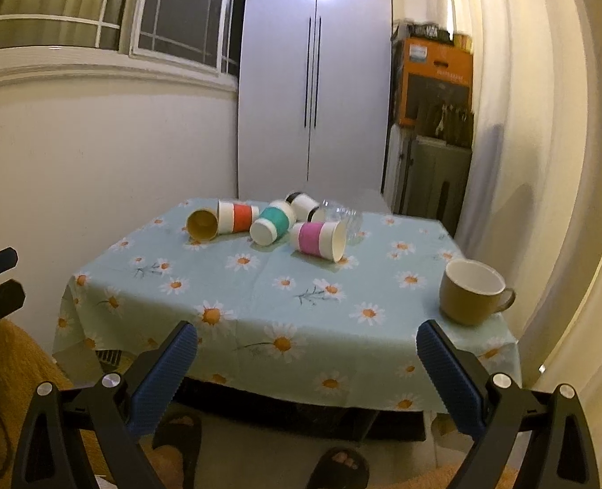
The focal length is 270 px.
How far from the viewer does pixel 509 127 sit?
0.779 meters

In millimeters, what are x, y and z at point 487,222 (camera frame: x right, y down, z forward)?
(794, -99, 964)

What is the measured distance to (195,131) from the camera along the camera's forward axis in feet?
4.308

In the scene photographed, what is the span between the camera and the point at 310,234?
0.499 m

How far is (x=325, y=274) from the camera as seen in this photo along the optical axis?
0.466 meters

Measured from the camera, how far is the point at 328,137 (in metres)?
1.700

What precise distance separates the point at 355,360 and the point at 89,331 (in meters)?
0.510

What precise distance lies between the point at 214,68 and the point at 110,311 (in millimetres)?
1518

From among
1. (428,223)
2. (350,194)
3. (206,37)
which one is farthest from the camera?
(206,37)

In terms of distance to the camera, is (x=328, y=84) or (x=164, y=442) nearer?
(x=164, y=442)

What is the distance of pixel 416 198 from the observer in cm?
128.1

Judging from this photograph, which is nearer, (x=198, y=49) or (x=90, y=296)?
(x=90, y=296)

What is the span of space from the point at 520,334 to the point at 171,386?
1.056 m

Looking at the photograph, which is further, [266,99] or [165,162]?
[266,99]

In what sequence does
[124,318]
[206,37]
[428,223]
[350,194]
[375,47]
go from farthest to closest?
[375,47] > [206,37] > [350,194] > [428,223] > [124,318]

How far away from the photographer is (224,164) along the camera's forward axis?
5.708ft

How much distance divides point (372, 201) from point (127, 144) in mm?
997

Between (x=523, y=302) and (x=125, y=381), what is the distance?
110.9 centimetres

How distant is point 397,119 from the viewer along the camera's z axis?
4.661 feet

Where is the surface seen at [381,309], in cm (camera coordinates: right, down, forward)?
(11.8, 9.5, 38.1)

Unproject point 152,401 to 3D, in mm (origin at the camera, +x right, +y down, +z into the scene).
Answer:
(-48, 50, 68)

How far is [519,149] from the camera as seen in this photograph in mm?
773

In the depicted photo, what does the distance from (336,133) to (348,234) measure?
1.302 meters
